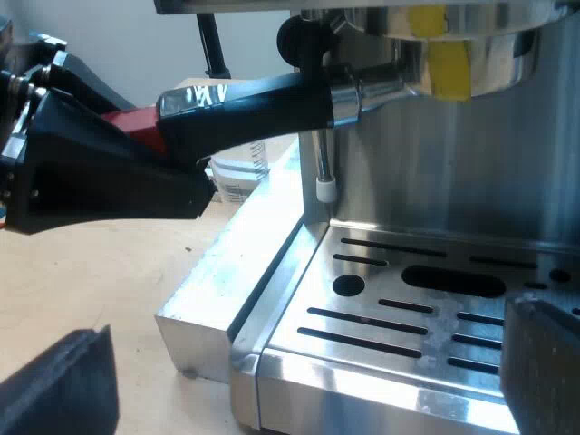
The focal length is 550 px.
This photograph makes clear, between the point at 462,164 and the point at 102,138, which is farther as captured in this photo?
the point at 462,164

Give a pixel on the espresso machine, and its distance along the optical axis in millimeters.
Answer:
[471,181], 317 millimeters

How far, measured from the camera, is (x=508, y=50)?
20.8cm

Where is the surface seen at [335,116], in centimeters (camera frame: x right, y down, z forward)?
(1.7, -4.9, 24.4)

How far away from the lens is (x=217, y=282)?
34.7cm

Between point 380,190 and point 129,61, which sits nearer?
point 380,190

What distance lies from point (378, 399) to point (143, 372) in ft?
0.57

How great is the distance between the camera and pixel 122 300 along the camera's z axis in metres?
0.43

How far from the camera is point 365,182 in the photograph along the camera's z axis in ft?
1.13

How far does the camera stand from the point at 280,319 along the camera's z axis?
307 mm

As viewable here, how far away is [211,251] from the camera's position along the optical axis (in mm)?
376

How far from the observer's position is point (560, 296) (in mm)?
292

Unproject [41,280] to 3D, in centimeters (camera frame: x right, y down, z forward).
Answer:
(-21.3, 4.4, 46.2)

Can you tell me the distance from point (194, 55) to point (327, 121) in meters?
1.28

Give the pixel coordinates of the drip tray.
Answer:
(390,370)

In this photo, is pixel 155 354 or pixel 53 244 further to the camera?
pixel 53 244

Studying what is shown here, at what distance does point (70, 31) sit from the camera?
1526mm

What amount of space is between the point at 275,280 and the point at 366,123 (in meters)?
0.11
